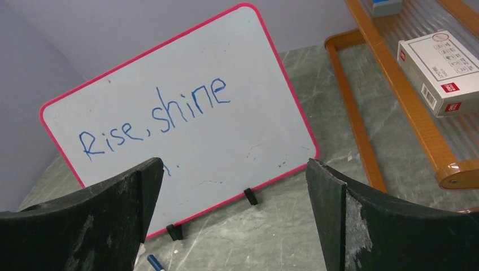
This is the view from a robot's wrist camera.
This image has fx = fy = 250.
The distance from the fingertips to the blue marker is 0.402 m.
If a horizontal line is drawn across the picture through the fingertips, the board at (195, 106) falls above it.
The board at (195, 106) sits 0.420 m from the camera.
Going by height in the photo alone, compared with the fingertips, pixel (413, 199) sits lower.
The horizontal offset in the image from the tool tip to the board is 0.079 m left.
